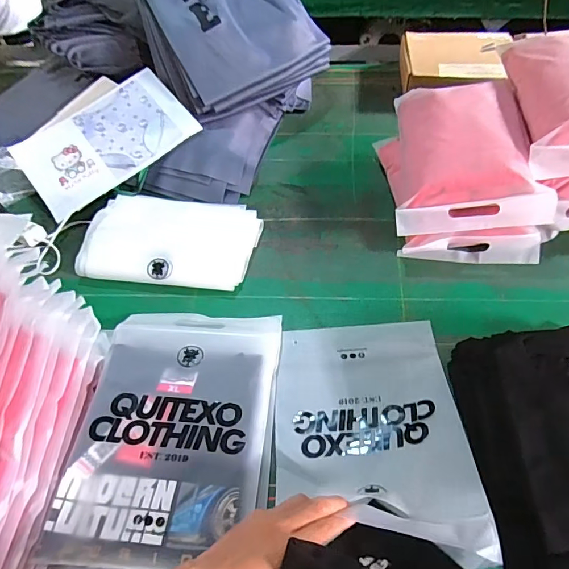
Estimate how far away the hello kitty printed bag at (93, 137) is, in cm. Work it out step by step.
Edge pixels: (30, 184), (169, 91)
True span ≈ 33.4 cm
Span in the image = √((169 − 30)² + (184 − 91)²) = 167 px
Focal length ≈ 430 px
Depth = focal length × true span ÷ span in the image = 430 × 33.4 ÷ 167 = 86.0 cm
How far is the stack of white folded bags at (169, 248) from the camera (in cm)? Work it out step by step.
Edge pixels: (85, 233), (255, 248)
True span ≈ 29.8 cm
Span in the image = √((255 − 85)² + (248 − 233)²) = 171 px
Depth = focal length × true span ÷ span in the image = 430 × 29.8 ÷ 171 = 74.9 cm
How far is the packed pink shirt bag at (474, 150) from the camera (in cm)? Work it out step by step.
Edge pixels: (393, 194), (556, 194)
True span ≈ 28.0 cm
Span in the image = 556 − 393 = 163 px
Depth = focal length × true span ÷ span in the image = 430 × 28.0 ÷ 163 = 73.9 cm
